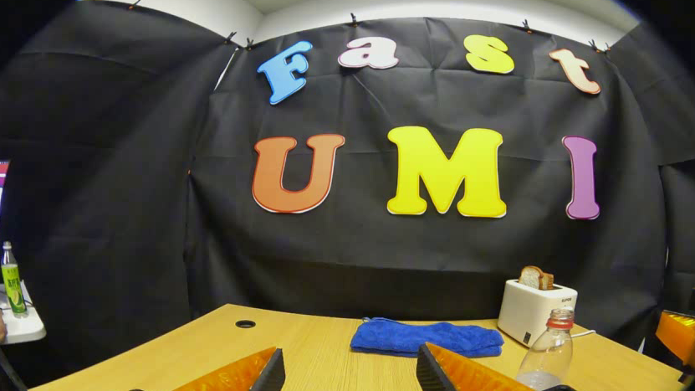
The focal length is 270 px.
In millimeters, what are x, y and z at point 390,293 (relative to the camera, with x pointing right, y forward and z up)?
(120, 675, -300)

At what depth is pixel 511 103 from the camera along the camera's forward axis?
2.486 feet

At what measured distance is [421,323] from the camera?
0.628m

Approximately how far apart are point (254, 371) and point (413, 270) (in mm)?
632

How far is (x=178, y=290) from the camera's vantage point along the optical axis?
0.730 meters

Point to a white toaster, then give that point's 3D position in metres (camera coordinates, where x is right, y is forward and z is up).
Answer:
(535,311), at (0.420, 0.428, -0.267)

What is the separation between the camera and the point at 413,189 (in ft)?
2.413

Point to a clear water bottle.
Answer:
(547, 352)

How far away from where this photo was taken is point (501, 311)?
571 mm

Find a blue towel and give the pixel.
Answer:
(427, 337)

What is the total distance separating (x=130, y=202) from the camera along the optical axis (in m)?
0.641

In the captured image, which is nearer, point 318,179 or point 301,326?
point 301,326

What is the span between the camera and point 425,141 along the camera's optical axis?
76.4cm

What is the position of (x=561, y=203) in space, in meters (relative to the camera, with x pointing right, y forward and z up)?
(0.645, 0.621, 0.010)

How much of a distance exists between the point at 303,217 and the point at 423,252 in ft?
1.188

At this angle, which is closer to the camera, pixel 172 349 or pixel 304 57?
pixel 172 349

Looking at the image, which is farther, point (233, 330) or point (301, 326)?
point (301, 326)

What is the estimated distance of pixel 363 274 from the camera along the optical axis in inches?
27.40

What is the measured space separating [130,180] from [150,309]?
0.478 metres

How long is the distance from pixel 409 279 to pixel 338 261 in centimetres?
20.4

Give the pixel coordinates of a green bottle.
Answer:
[13, 282]

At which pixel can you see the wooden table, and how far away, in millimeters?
(323, 369), 385 millimeters
